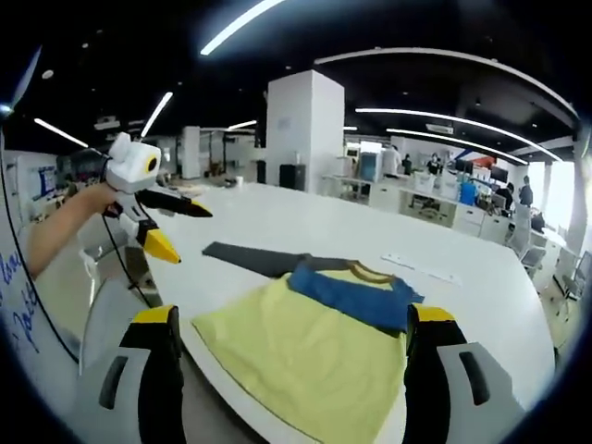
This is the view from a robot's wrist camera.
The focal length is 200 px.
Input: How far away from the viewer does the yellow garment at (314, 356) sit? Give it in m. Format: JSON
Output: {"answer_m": 0.264}
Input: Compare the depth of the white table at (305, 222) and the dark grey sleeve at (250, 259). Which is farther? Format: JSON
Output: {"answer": "white table"}
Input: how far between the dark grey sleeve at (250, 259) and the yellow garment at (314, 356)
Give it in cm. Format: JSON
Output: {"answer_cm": 35.4}
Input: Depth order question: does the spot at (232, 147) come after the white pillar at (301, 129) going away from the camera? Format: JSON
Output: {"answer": true}
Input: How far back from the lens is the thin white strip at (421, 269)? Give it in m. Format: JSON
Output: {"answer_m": 0.502}
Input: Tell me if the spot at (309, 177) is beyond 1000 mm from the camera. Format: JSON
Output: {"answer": true}
